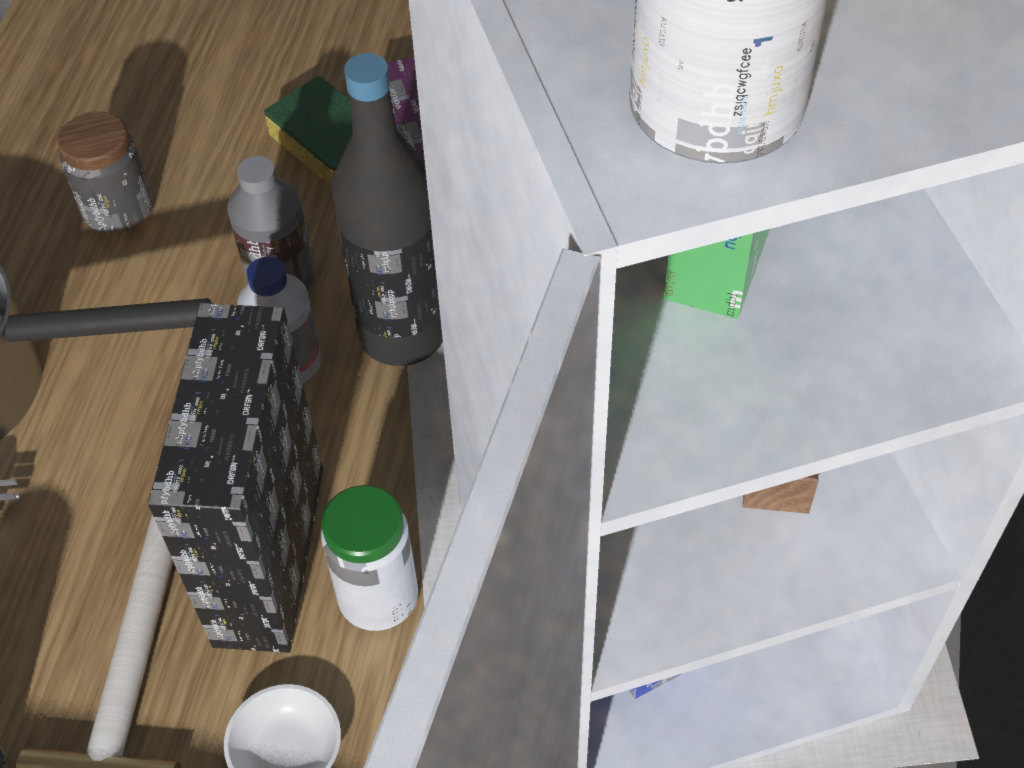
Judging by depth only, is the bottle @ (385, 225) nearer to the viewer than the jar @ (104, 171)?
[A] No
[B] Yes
[B] Yes
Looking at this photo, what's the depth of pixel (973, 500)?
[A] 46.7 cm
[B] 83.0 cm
[B] 83.0 cm
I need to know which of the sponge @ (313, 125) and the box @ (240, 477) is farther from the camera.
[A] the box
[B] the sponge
[B] the sponge
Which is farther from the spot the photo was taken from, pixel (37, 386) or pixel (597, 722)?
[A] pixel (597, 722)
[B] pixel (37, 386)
[B] pixel (37, 386)
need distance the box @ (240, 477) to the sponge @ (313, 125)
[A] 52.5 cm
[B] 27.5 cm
[A] 52.5 cm
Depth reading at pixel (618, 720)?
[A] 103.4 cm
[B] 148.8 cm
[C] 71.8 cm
[A] 103.4 cm
